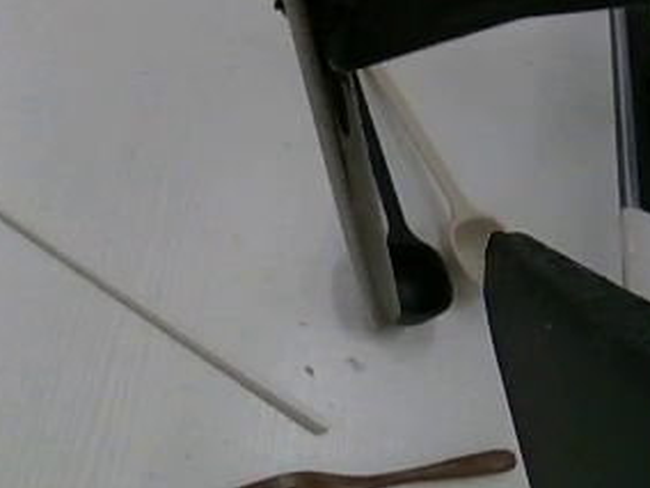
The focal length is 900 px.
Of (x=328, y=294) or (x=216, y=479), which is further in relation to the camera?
(x=328, y=294)

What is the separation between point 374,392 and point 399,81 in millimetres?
200

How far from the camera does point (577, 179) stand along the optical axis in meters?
0.605

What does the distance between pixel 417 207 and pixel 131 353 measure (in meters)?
0.194

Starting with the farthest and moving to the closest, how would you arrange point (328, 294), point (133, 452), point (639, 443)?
point (328, 294) → point (133, 452) → point (639, 443)

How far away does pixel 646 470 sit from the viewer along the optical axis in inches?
3.78

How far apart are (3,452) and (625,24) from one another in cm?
53.0

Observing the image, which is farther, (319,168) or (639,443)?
(319,168)

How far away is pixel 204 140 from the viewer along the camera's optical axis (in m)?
0.489

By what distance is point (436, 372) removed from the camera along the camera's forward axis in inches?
19.84

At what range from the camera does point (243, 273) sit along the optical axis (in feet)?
1.547

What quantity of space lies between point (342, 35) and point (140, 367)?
345mm

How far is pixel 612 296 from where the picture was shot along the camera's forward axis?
11.4cm

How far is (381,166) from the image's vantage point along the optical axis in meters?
0.519

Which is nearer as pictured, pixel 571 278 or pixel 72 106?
pixel 571 278

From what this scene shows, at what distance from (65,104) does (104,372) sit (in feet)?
0.466

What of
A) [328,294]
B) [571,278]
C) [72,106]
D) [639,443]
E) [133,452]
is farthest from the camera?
[328,294]

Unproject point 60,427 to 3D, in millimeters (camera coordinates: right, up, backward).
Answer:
(-120, -82, -404)

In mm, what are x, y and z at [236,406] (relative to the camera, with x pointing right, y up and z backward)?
(-44, -79, -446)

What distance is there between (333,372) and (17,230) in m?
0.176

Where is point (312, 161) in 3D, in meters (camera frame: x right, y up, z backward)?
(-0.008, 0.048, -0.516)

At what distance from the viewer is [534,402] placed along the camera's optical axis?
0.131m

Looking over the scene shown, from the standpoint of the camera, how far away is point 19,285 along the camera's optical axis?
417mm
